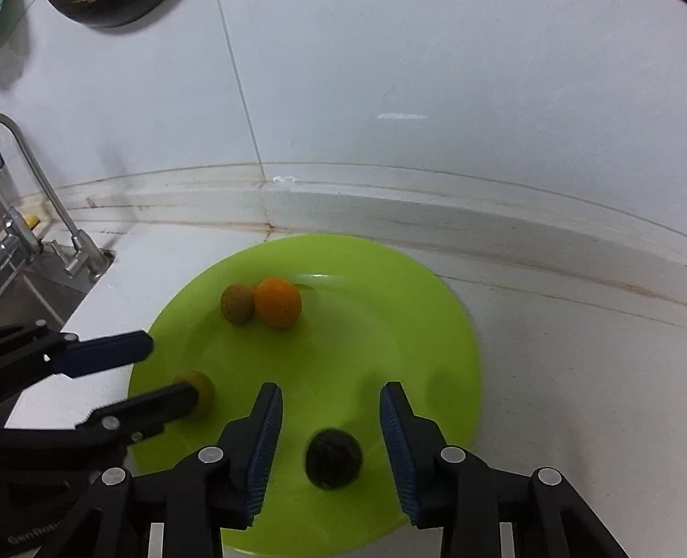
The camera sees the point at (261,267) at a depth of 24.7 cm.
The camera sees the dark round fruit at (333,458) at a depth of 13.9 cm.
The camera sees the point at (439,343) at a depth of 18.6 cm.
